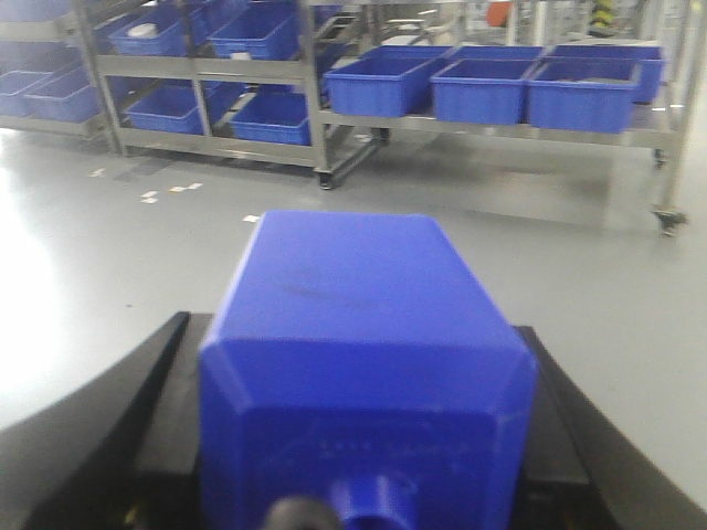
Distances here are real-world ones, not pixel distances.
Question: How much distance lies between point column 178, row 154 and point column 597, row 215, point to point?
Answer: Taking depth into account, point column 178, row 154 and point column 597, row 215 are 2.25 m apart.

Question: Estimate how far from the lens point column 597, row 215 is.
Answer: Point column 597, row 215 lies at roughly 2.21 m from the camera.

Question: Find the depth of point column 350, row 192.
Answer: Point column 350, row 192 lies at roughly 2.59 m from the camera.

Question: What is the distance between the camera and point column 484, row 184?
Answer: The estimated depth of point column 484, row 184 from the camera is 2.55 m.

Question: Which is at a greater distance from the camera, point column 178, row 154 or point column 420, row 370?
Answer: Seen from the camera, of point column 178, row 154 and point column 420, row 370 the further one is point column 178, row 154.

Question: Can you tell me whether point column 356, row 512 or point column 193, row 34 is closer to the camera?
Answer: From the camera's viewpoint, the closer of point column 356, row 512 and point column 193, row 34 is point column 356, row 512.

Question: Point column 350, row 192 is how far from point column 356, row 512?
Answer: From point column 356, row 512 to point column 350, row 192 it is 2.53 m.

